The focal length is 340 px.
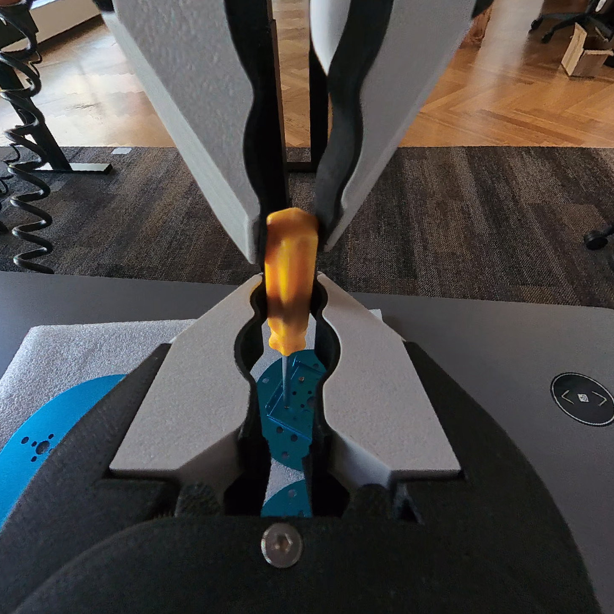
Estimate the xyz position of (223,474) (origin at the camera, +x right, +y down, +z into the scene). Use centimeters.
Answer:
(-1.8, 3.5, 7.0)

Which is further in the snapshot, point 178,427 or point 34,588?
point 178,427

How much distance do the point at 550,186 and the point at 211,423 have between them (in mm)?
1938

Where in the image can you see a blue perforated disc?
[289, 442]

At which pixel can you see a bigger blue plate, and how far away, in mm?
(19, 459), 199 mm

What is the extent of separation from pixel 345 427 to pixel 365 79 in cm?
7.2

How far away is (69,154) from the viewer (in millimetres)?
1960

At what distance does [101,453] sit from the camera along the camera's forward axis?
0.214 feet

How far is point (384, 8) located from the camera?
6.5cm

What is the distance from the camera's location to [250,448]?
0.239 feet

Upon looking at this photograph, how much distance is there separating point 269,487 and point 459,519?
0.505ft

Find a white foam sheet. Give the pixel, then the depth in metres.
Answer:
(63,345), 0.253 metres

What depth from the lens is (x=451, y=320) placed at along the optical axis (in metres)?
0.26

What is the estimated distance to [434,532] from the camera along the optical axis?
0.05 meters

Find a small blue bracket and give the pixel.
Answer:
(293, 389)

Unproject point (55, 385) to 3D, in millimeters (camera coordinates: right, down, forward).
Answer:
(-179, 56, 232)

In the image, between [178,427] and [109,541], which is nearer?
[109,541]

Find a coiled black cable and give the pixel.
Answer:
(34, 221)

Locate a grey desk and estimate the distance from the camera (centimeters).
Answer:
(502, 341), 24.6 centimeters

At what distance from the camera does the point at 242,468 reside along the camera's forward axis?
0.244 ft

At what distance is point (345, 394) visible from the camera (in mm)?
80

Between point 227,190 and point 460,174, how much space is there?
1852mm
